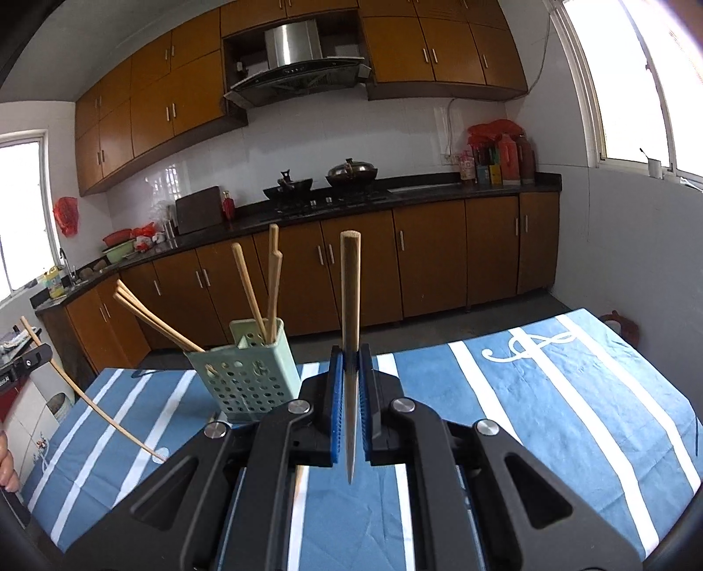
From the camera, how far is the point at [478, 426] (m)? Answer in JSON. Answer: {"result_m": 0.065}
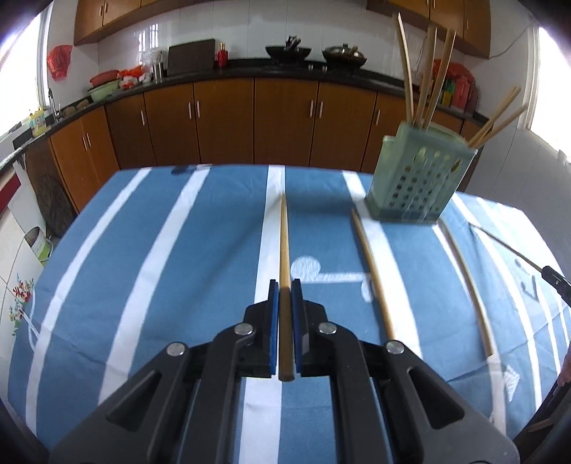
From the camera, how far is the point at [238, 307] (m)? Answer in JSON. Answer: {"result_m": 0.186}
